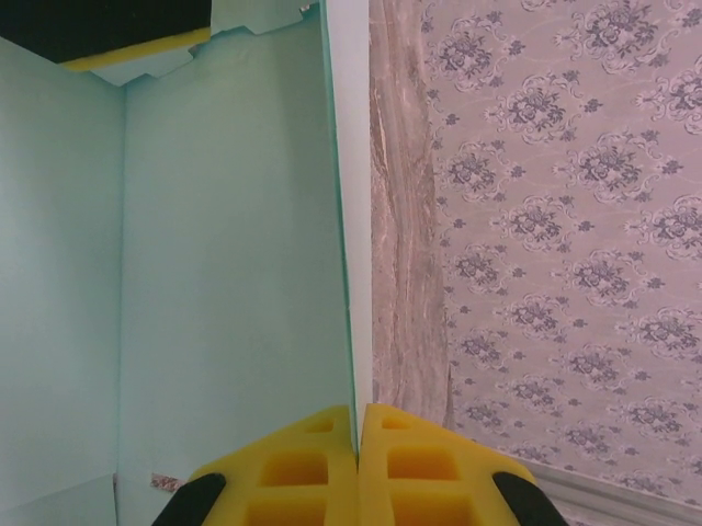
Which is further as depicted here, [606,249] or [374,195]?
[606,249]

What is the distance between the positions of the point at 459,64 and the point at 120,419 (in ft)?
1.350

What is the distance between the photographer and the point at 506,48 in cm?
39.6

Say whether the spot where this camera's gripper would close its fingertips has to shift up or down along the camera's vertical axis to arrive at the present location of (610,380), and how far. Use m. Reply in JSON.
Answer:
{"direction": "down", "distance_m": 0.100}

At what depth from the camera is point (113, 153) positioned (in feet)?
0.524

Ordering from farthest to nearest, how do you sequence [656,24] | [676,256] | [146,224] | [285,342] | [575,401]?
[575,401] → [676,256] → [656,24] → [146,224] → [285,342]

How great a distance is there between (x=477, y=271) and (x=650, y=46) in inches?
10.46

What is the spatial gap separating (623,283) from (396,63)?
31.7 cm

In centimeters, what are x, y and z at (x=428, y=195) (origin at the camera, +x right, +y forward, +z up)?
(7.8, 44.4, 7.0)

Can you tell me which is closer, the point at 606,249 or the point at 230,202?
the point at 230,202

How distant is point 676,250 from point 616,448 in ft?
0.894

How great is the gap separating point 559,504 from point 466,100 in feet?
1.727

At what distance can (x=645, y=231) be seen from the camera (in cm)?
40.7

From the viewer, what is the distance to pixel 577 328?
48.1 cm

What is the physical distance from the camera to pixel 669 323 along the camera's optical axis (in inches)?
17.04

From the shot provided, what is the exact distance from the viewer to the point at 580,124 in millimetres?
394

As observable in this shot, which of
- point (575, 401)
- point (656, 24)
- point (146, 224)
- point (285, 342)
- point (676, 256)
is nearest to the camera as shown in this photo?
point (285, 342)

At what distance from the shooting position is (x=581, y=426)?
1.754ft

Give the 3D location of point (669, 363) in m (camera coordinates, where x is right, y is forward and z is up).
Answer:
(0.336, 0.450, -0.106)

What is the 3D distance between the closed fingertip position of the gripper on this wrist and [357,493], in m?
0.034

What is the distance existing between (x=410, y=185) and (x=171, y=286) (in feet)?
0.932

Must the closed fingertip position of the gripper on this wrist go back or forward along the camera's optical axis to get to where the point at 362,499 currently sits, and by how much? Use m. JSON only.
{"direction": "back", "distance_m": 0.035}

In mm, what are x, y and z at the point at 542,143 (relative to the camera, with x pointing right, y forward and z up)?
(185, 416, 118)

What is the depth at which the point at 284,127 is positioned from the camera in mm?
135

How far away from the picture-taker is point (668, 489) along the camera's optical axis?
516 millimetres

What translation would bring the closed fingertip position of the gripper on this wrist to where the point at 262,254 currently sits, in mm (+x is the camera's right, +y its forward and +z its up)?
(-31, 47, 38)
